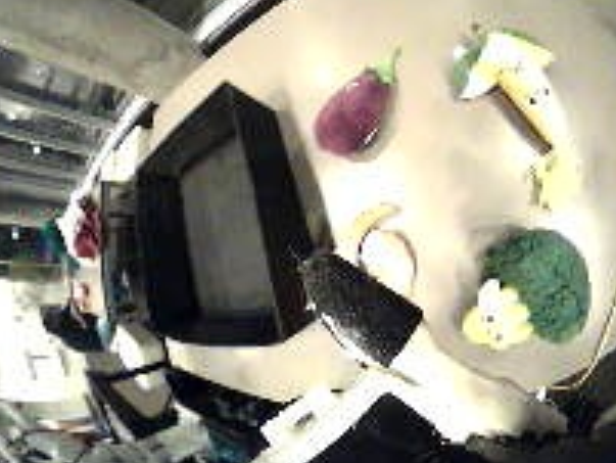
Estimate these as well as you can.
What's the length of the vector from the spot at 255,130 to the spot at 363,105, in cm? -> 17.2 cm.
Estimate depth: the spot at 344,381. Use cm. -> 37.9 cm.
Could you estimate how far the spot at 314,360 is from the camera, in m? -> 0.408 m.
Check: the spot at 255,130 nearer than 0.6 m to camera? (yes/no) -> Yes.
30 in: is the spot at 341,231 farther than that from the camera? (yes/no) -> No.
